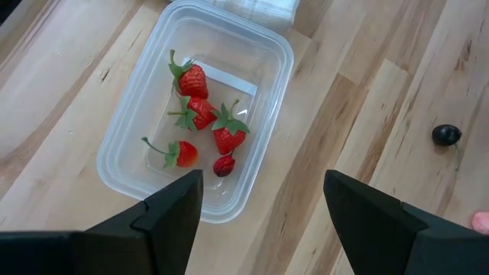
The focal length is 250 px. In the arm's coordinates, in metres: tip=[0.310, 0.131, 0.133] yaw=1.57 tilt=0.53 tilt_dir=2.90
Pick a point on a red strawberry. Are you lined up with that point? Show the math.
Red strawberry: at (189, 80)
Where the gripper would land: (243, 181)
Gap right in the image ≈ -0.048 m
Gap up in the image ≈ 0.092 m
Image right, in the arm's axes = (cos(yaw), sin(yaw)) = (cos(1.57), sin(1.57)) = (0.001, 1.000)
Image up, in the arm's axes = (-sin(yaw), cos(yaw)) = (-1.000, 0.001)
Move = gap right × image right + gap up × image up = -0.048 × (0.001, 1.000) + 0.092 × (-1.000, 0.001) = (-0.092, -0.048) m
Target = tip + move = (0.310, 0.131) + (-0.092, -0.048) = (0.218, 0.083) m
Length of the move = √((-0.092)² + (-0.048)²) = 0.104 m
Lined up (within 0.02 m)? 0.104 ≥ 0.02, so no
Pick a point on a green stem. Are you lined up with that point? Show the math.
Green stem: at (143, 138)
Where the gripper would land: (243, 181)
Gap right in the image ≈ -0.093 m
Gap up in the image ≈ 0.042 m
Image right, in the arm's axes = (cos(yaw), sin(yaw)) = (cos(1.57), sin(1.57)) = (0.001, 1.000)
Image up, in the arm's axes = (-sin(yaw), cos(yaw)) = (-1.000, 0.001)
Move = gap right × image right + gap up × image up = -0.093 × (0.001, 1.000) + 0.042 × (-1.000, 0.001) = (-0.042, -0.093) m
Target = tip + move = (0.310, 0.131) + (-0.042, -0.093) = (0.268, 0.038) m
Length of the move = √((-0.042)² + (-0.093)²) = 0.102 m
Lined up (within 0.02 m)? 0.102 ≥ 0.02, so no
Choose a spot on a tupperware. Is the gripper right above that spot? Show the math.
Tupperware: at (241, 53)
Where the gripper would land: (243, 181)
Gap right in the image ≈ 0.004 m
Gap up in the image ≈ 0.140 m
Image right, in the arm's axes = (cos(yaw), sin(yaw)) = (cos(1.57), sin(1.57)) = (0.001, 1.000)
Image up, in the arm's axes = (-sin(yaw), cos(yaw)) = (-1.000, 0.001)
Move = gap right × image right + gap up × image up = 0.004 × (0.001, 1.000) + 0.140 × (-1.000, 0.001) = (-0.140, 0.004) m
Target = tip + move = (0.310, 0.131) + (-0.140, 0.004) = (0.170, 0.135) m
Length of the move = √((-0.140)² + 0.004²) = 0.140 m
Lined up (within 0.02 m)? 0.140 ≥ 0.02, so no
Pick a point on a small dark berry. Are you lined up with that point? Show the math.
Small dark berry: at (445, 134)
Where the gripper would land: (243, 181)
Gap right in the image ≈ 0.234 m
Gap up in the image ≈ 0.051 m
Image right, in the arm's axes = (cos(yaw), sin(yaw)) = (cos(1.57), sin(1.57)) = (0.001, 1.000)
Image up, in the arm's axes = (-sin(yaw), cos(yaw)) = (-1.000, 0.001)
Move = gap right × image right + gap up × image up = 0.234 × (0.001, 1.000) + 0.051 × (-1.000, 0.001) = (-0.051, 0.234) m
Target = tip + move = (0.310, 0.131) + (-0.051, 0.234) = (0.259, 0.365) m
Length of the move = √((-0.051)² + 0.234²) = 0.239 m
Lined up (within 0.02 m)? 0.239 ≥ 0.02, so no
